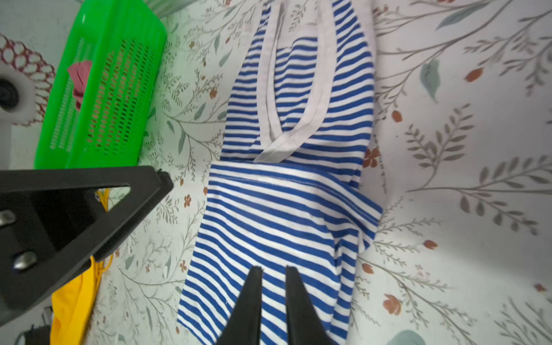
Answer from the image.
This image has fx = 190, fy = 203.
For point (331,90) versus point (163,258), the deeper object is point (163,258).
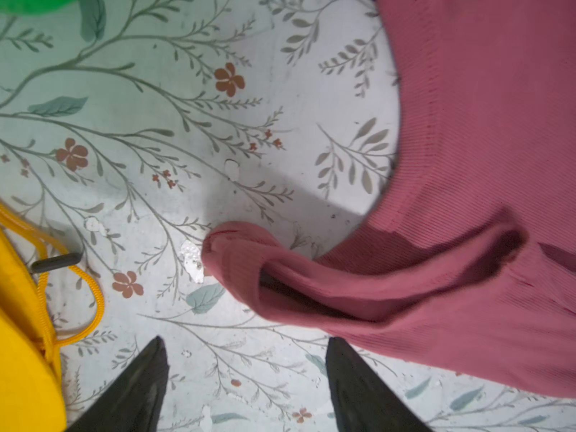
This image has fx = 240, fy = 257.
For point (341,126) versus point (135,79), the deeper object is point (341,126).
